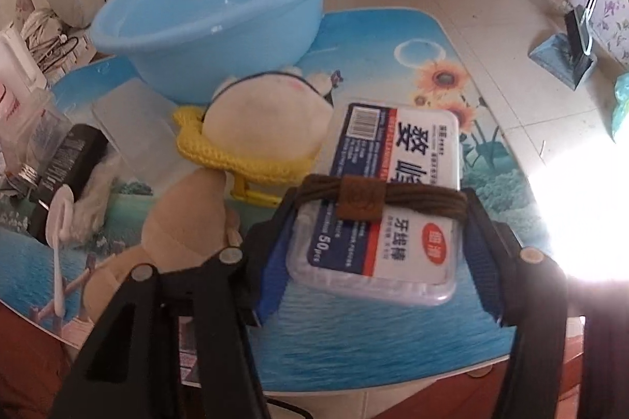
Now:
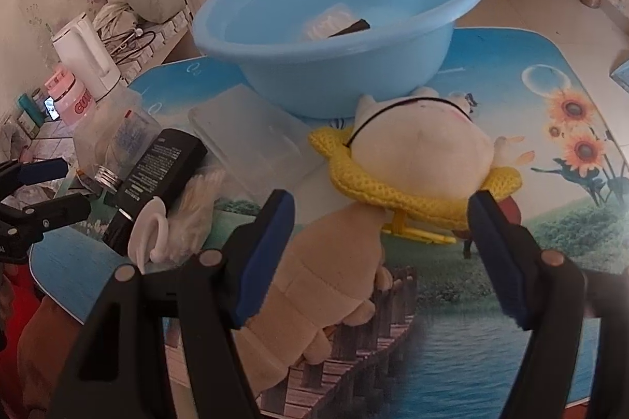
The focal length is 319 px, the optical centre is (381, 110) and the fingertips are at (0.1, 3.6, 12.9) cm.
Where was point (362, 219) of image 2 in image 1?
[203, 182]
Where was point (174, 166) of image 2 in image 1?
[80, 156]
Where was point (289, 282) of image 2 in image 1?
[148, 240]
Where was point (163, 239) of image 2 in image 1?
[69, 219]
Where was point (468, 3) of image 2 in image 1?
out of view
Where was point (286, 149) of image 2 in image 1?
[163, 131]
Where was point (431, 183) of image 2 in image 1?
[259, 145]
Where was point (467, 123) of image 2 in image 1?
[303, 91]
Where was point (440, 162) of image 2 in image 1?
[266, 125]
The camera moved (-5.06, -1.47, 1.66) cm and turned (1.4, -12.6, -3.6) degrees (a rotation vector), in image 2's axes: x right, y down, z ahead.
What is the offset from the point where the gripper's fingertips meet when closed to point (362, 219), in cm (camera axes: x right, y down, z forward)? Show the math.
Match in image 1: (203, 182)
Lens distortion: too large to triangulate
Depth ≈ 14.1 cm
Right of the camera ≈ -0.9 cm
Down from the camera ≈ 5.0 cm
Offset = (right, down, depth) - fingertips = (-0.9, 5.0, 14.1) - (0.1, 3.6, 12.9) = (-1.0, 1.4, 1.2) cm
Between the fingers? maybe
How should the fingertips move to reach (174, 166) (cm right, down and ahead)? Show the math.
Match in image 1: (80, 156)
Lens distortion: large, but it has little effect on this depth
Corrected for the turn = (80, 156) rotated by (-1.4, 12.6, 3.6) degrees = (189, 142)
Disparity in y = 142 - 166 = -24 px
Pixels from centre = 142 - 110 = 32 px
Depth = (focal length · move down - pixels from centre · move ahead) / disparity = (319 · (-1.47) - 32 · 1.66) / (-24) = (-468.93 - 53.12) / (-24) = -522.05 / (-24) = 21.8 cm
Right of the camera ≈ -16.9 cm
Down from the camera ≈ 4.5 cm
Offset = (right, down, depth) - fingertips = (-16.9, 4.5, 21.8) - (0.1, 3.6, 12.9) = (-17.0, 0.9, 8.9) cm
Between the fingers? no
